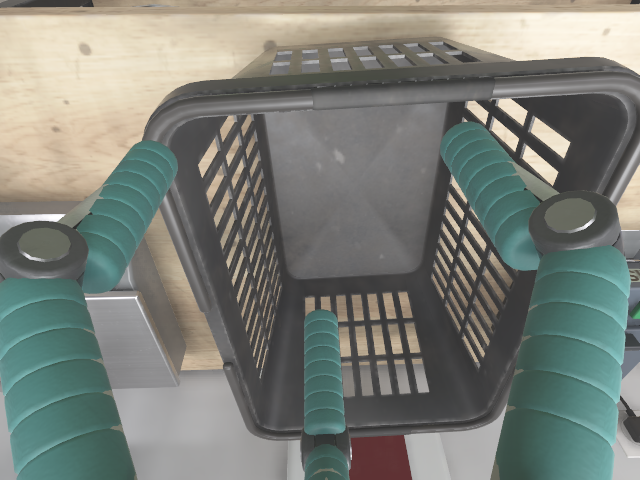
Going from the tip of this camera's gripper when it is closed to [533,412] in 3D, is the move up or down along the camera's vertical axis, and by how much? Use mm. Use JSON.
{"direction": "down", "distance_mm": 28}

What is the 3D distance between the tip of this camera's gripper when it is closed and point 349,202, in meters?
0.412

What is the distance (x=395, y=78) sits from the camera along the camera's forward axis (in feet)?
0.685

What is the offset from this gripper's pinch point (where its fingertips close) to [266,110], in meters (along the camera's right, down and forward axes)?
(-0.026, -0.064, 0.078)

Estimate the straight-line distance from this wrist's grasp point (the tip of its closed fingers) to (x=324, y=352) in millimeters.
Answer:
49

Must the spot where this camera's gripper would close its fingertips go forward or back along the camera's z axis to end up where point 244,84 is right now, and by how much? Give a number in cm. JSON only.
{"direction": "forward", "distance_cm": 8.3}

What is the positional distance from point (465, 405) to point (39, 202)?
0.601 m

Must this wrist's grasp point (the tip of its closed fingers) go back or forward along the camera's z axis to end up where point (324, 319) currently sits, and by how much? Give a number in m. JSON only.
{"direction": "forward", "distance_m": 0.028}

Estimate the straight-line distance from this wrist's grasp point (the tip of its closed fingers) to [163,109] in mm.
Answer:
130

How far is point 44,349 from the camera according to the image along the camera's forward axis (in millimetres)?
61

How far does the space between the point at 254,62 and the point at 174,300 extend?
45.5cm

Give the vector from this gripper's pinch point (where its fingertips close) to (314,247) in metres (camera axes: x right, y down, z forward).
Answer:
(-0.006, 0.015, 0.460)

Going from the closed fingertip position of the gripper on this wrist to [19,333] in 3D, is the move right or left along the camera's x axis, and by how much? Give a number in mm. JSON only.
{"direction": "left", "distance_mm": 45}

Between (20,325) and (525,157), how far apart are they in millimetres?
554

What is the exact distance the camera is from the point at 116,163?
1.612 feet

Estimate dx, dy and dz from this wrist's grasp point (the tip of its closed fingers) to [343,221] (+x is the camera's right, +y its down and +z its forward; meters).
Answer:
(0.036, -0.022, 0.429)

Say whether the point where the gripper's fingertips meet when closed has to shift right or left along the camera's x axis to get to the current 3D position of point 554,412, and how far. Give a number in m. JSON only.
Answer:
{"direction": "right", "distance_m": 0.034}

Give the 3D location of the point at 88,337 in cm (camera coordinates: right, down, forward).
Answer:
(-3.9, 1.7, 6.7)

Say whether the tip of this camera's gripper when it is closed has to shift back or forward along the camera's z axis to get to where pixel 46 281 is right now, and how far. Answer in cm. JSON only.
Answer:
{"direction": "back", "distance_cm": 6.2}

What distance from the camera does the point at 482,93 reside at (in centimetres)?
20.5
